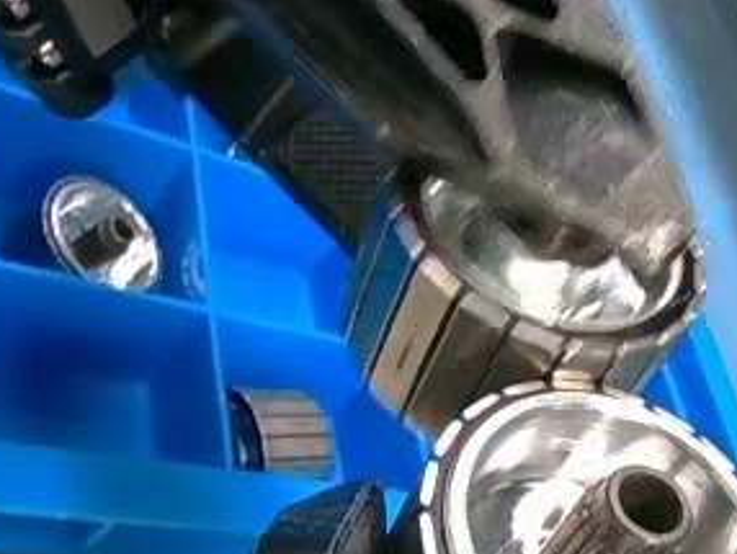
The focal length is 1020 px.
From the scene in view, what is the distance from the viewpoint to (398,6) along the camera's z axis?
0.272 ft

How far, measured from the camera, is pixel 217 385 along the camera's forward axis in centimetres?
23.4

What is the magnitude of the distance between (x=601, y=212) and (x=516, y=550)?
30 millimetres

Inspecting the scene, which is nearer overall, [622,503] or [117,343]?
[622,503]

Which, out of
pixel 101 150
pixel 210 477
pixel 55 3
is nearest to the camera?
pixel 55 3

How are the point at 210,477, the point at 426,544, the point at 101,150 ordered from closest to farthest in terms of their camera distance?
the point at 426,544, the point at 210,477, the point at 101,150

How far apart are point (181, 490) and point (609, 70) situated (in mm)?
129

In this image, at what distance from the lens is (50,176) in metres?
0.264

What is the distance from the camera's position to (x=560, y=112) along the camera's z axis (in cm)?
8.8

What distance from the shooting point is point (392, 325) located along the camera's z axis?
107 millimetres

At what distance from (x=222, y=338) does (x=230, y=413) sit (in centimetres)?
2.0

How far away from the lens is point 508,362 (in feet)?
0.340

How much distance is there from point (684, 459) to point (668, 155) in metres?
0.027

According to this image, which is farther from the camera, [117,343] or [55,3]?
[117,343]

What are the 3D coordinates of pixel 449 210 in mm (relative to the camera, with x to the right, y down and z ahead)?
(8, -6, 97)

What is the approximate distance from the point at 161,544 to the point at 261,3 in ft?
0.433

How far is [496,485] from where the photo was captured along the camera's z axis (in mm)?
88

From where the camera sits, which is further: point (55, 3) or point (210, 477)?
point (210, 477)

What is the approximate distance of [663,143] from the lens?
91mm

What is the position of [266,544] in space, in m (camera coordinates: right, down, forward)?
(-0.008, 0.021, 0.078)

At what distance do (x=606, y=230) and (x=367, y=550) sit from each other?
0.034 m

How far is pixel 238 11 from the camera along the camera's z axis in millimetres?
97

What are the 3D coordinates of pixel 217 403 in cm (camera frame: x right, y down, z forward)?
(-3.3, 2.9, 23.1)
